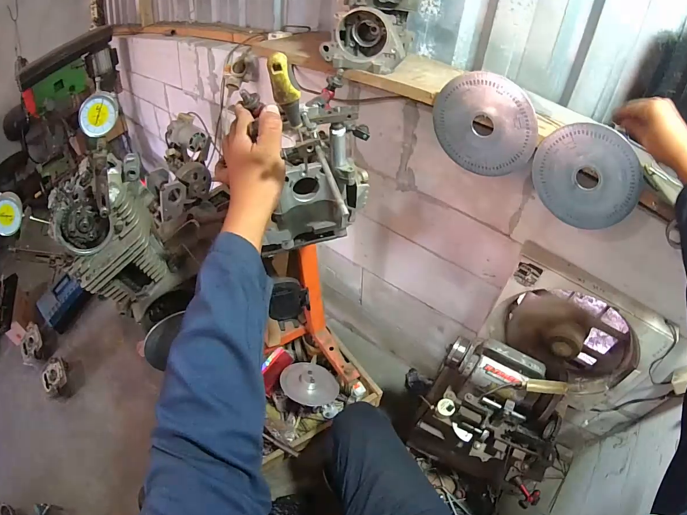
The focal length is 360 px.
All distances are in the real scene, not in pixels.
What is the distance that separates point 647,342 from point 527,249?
334mm

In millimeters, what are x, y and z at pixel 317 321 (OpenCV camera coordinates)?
(-67, 158, 875)

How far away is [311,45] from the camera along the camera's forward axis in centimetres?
66.4

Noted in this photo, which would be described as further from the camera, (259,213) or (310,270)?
(310,270)

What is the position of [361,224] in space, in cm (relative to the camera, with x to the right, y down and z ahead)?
(4.8, -8.9, 95.1)

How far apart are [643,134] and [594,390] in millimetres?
663

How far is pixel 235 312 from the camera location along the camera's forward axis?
0.309 m

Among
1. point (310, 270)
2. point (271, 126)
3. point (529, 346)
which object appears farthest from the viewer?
point (529, 346)

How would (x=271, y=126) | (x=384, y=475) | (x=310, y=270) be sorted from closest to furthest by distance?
1. (x=271, y=126)
2. (x=384, y=475)
3. (x=310, y=270)

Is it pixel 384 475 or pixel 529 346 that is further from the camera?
pixel 529 346

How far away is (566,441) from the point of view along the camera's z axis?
38.03 inches

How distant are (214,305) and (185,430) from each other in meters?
0.114

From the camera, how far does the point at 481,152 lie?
19.68 inches

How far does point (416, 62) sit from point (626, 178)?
45.3cm

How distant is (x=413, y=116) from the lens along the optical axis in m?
0.644

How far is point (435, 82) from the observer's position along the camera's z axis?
20.73 inches

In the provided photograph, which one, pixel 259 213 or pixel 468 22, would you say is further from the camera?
pixel 468 22

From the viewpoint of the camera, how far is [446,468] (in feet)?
2.742

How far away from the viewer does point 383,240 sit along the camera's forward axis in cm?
93.4

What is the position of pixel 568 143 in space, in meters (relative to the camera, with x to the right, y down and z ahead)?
(0.302, -0.159, 0.398)

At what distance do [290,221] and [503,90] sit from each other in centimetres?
34.6

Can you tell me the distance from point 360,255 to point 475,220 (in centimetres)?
42.1

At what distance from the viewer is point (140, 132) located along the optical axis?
1941mm
